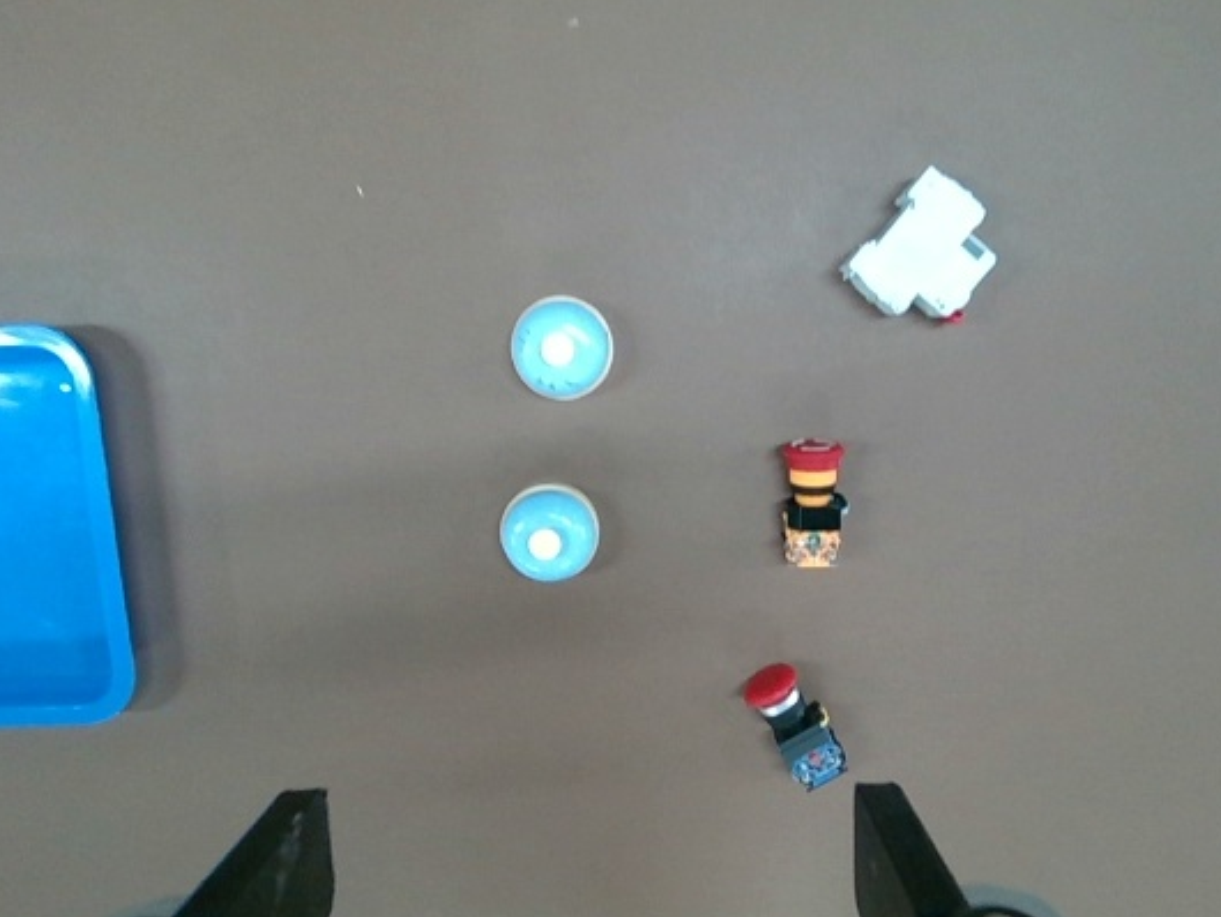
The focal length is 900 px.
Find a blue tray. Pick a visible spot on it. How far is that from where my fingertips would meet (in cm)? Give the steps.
Where the fingertips would meet: pixel (592, 803), depth: about 16.4 cm
Blue tray: pixel (17, 614), depth: about 60.9 cm
Ahead = object depth - fingertip depth = 60.9 - 16.4 = 44.5 cm
Right of the fingertips: about -42.6 cm
Down from the fingertips: about 3.4 cm
Distance = sqrt(ahead^2 + right^2 + down^2) = sqrt(44.5^2 + (-42.6)^2 + 3.4^2) = 61.7 cm
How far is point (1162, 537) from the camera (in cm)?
57.5
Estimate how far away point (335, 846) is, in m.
0.632
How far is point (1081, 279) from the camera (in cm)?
55.1
